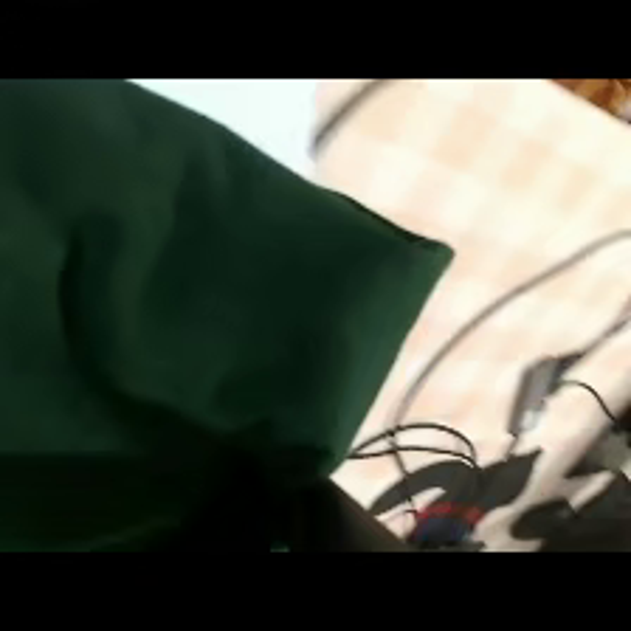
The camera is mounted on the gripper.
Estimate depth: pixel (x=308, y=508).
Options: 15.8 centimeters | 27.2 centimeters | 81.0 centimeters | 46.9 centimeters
15.8 centimeters

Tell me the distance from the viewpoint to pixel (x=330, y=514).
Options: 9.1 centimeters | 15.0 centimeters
15.0 centimeters

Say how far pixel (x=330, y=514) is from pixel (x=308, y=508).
0.9 centimeters

